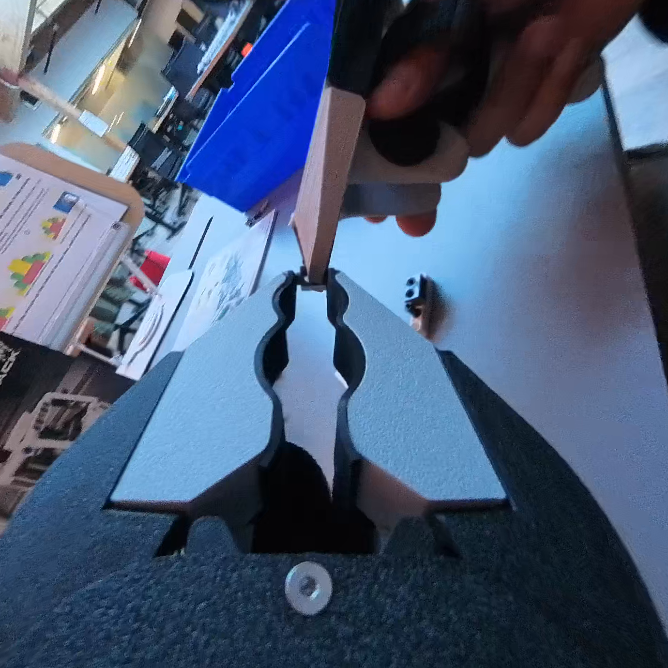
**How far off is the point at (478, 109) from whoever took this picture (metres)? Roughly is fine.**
~0.17 m

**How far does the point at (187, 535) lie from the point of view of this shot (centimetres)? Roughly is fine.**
~6 cm

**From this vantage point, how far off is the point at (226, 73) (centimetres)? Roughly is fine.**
~306 cm

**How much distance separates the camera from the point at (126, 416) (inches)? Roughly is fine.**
~3 in

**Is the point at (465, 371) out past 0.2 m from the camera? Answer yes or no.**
no

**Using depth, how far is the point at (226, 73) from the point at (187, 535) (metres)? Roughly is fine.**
~3.81 m

